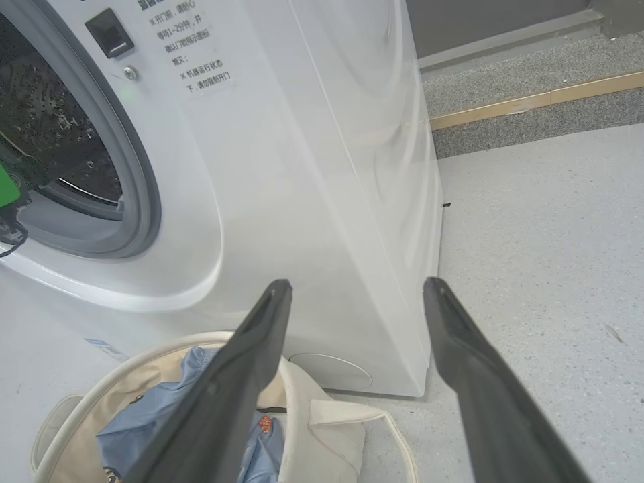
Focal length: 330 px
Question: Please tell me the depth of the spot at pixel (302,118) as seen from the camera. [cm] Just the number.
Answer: 19.2

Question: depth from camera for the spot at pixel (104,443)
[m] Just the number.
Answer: 0.355

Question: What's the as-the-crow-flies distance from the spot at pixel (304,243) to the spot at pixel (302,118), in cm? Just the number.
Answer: 9.7

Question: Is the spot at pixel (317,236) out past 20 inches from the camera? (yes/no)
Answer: no

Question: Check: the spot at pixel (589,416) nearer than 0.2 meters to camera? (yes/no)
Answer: no

